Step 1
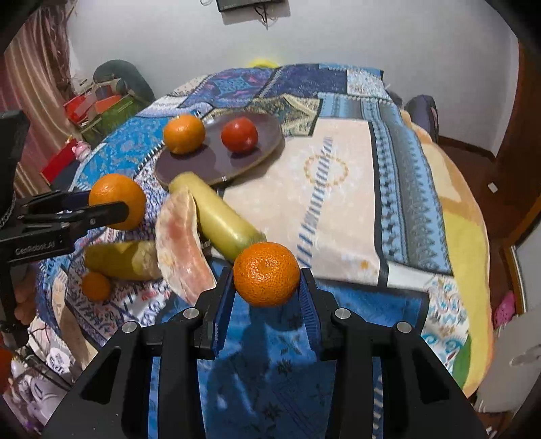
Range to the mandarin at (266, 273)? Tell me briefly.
About 101 mm from the camera.
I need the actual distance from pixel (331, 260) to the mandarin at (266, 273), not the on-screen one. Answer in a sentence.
It comes to 80 mm.
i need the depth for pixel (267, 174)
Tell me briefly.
Approximately 245 mm.
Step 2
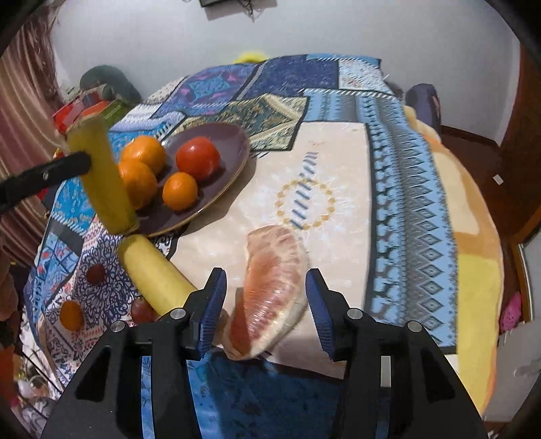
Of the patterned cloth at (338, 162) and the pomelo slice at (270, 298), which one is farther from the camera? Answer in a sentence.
It would be the patterned cloth.
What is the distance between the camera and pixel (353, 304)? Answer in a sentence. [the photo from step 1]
The depth is 146 mm.
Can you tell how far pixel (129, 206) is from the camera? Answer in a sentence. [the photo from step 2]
The depth is 160 mm.
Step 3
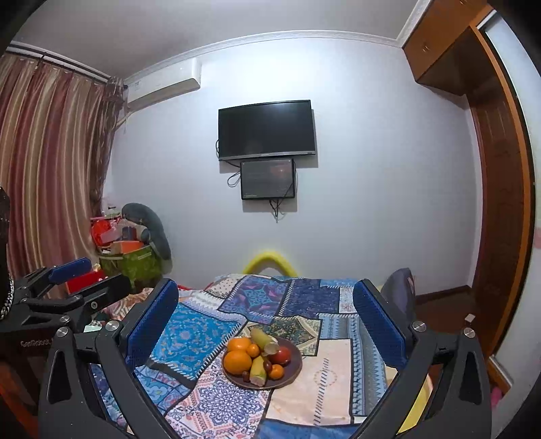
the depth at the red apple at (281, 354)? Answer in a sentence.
Its depth is about 416 mm.
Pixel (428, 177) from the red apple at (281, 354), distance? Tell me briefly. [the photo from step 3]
approx 1755 mm
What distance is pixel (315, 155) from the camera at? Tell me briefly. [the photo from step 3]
Maybe 1473 mm.
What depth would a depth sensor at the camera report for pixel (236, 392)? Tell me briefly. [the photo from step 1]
112 mm.
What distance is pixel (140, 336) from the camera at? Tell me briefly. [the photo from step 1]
Estimated at 60 mm.
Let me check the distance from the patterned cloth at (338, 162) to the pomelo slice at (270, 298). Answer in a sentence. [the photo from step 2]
They're about 157 mm apart.
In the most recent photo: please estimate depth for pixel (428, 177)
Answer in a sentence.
The depth is 1317 mm.
